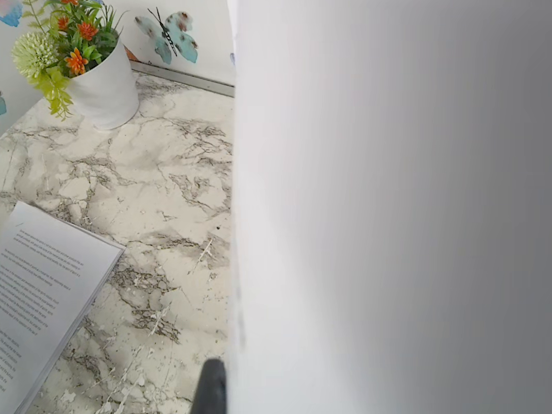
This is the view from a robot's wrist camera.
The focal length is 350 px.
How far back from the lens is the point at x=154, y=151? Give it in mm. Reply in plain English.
The estimated depth of the point at x=154, y=151 from the camera is 503 millimeters.
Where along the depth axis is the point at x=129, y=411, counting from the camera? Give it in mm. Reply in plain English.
In this image, the depth of the point at x=129, y=411 is roughly 330 millimeters.
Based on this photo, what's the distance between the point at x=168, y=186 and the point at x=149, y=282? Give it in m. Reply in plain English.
The direct distance between the point at x=168, y=186 and the point at x=149, y=282 works out to 0.131 meters.
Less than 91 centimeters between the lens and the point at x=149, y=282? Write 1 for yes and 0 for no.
1
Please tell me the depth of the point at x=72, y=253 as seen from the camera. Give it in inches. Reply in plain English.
The distance between the lens and the point at x=72, y=253 is 16.8 inches.
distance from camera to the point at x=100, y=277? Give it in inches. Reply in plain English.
Along the camera's viewing axis, the point at x=100, y=277 is 16.0 inches out.
